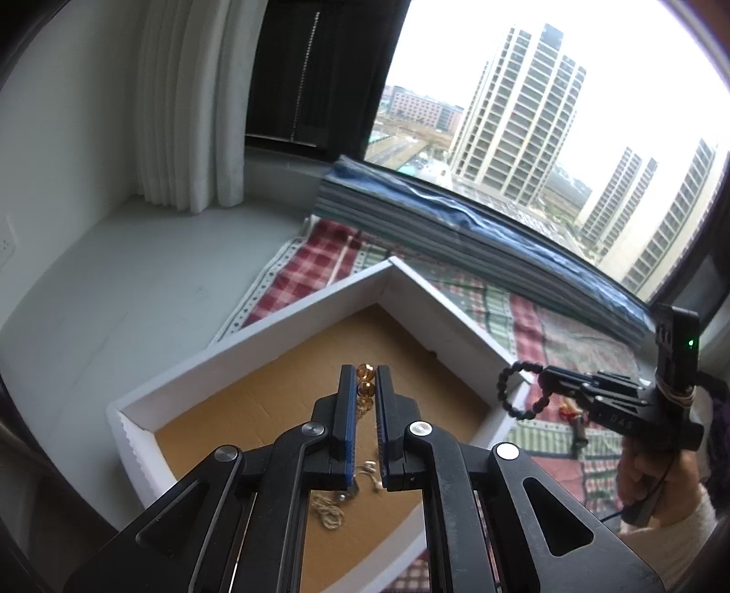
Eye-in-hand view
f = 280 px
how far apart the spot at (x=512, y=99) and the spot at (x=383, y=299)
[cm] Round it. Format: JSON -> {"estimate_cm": 64}
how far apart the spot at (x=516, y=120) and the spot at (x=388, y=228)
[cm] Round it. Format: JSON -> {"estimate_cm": 48}
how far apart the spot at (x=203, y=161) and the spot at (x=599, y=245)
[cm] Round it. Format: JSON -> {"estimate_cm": 121}
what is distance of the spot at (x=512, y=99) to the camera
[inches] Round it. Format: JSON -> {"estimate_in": 20}
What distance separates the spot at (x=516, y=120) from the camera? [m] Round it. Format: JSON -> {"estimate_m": 0.56}
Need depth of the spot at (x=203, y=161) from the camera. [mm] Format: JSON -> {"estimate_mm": 542}
